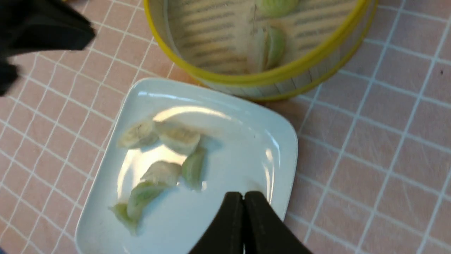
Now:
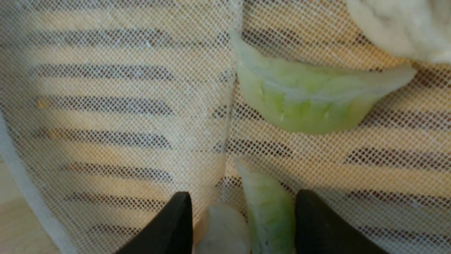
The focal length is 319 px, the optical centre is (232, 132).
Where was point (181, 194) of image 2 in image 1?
on the gripper
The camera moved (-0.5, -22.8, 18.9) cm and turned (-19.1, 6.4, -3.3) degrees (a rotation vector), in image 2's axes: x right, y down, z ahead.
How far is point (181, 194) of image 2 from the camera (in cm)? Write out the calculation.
In image 1: it moves with the camera, so can't triangulate
Depth by eye ≈ 11.2 cm
